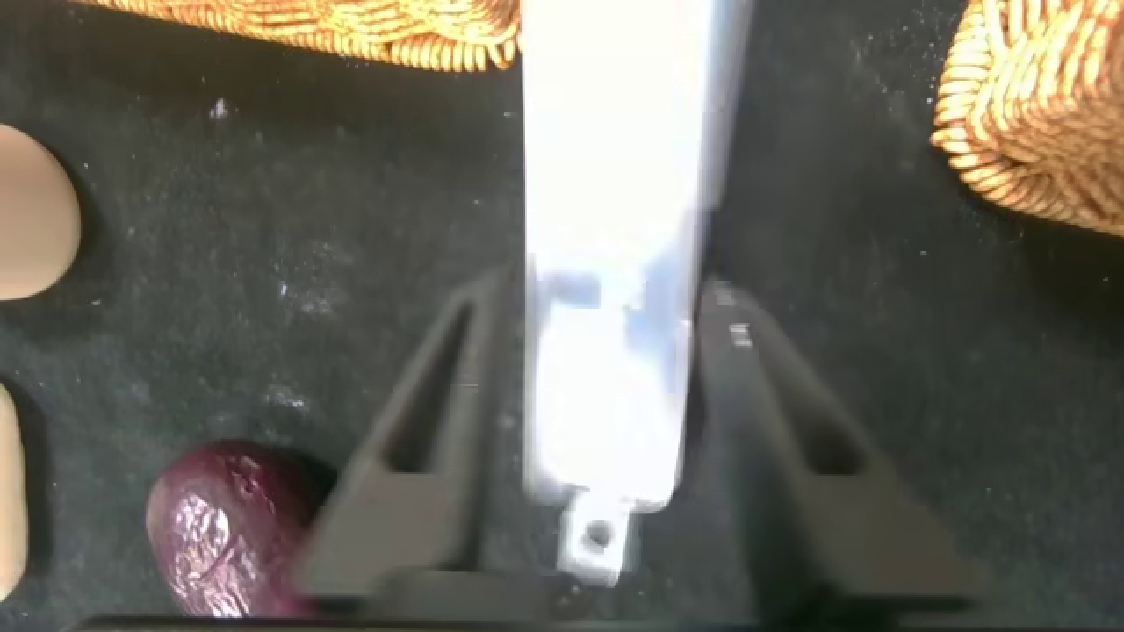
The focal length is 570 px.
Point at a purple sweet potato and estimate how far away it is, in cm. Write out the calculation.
Pixel: (232, 499)
Endpoints: (146, 529), (306, 529)
Apparent size = 306 - 146 = 160 px
Actual size ≈ 4.5 cm
Distance from the camera = focal length × actual size / apparent size = 570 × 4.5 / 160 = 16.0 cm
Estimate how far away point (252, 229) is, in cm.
17.0
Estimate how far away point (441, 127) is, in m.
0.155
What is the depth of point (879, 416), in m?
0.144
